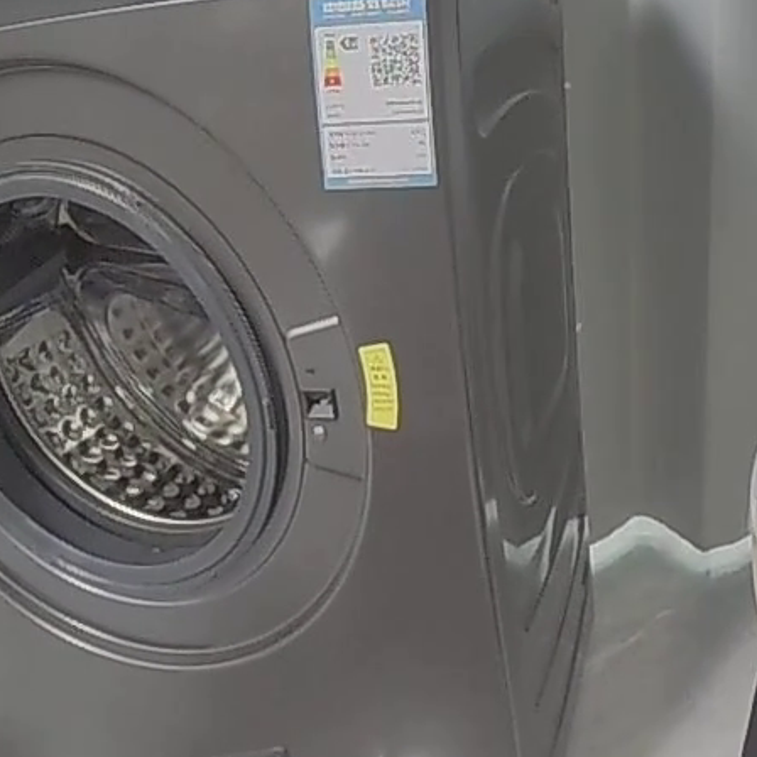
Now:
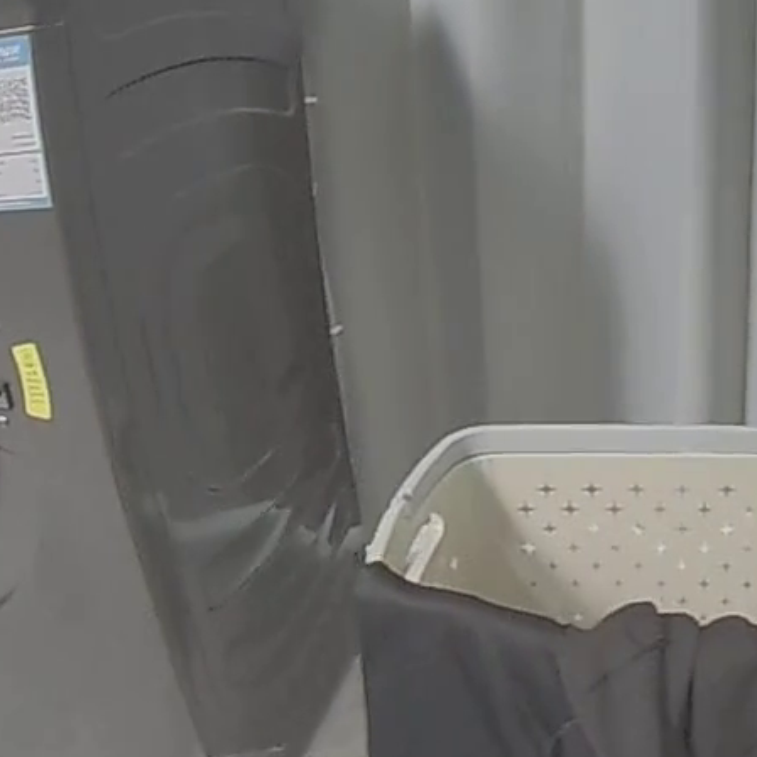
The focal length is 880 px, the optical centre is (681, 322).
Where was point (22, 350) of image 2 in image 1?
[371, 350]
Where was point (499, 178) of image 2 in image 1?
[733, 173]
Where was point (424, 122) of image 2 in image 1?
[644, 115]
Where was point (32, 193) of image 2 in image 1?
[412, 168]
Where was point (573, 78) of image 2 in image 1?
out of view
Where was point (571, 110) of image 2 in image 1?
out of view
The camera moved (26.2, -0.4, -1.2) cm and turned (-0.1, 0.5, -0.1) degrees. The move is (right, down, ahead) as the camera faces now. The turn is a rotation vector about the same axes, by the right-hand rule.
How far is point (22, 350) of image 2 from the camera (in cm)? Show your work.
In image 1: (371, 350)
Lens distortion: too large to triangulate
Depth: about 51.8 cm
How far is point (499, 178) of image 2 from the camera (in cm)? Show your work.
In image 1: (733, 173)
Lens distortion: small
Corrected for the turn = (733, 173) rotated by (0.1, -0.5, 0.1) degrees = (726, 172)
Disparity in x = 726 - 499 = 227 px
Pixels from centre = 726 - 681 = 45 px
Depth = (focal length * move right - pixels from centre * move ahead) / disparity = (880 * 26.2 - 45 * (-1.2)) / 227 = (23056 - (-54)) / 227 = 23110 / 227 = 101.8 cm
